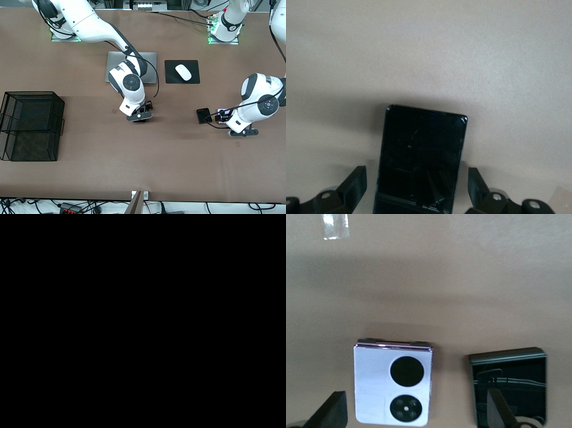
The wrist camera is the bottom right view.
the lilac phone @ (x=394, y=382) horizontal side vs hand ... Left.
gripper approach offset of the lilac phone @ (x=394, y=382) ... 0.062 meters.
